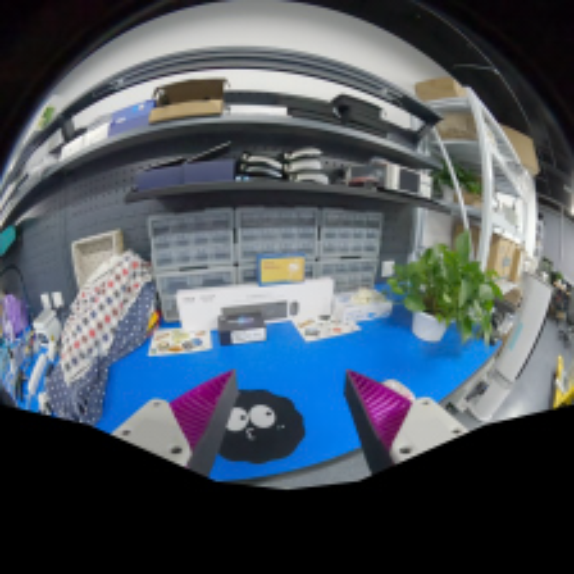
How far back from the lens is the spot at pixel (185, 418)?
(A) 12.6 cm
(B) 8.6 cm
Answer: (B)
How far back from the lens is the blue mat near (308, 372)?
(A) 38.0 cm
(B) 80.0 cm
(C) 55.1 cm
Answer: (C)
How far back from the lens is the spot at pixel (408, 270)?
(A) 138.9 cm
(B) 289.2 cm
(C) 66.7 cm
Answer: (C)
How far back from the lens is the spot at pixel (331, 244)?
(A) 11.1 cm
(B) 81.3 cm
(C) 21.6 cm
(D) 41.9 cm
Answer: (B)
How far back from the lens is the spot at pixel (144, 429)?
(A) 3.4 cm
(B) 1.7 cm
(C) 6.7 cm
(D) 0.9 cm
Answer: (C)
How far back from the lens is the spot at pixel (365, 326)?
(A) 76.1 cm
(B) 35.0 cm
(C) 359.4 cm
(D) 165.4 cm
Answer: (A)
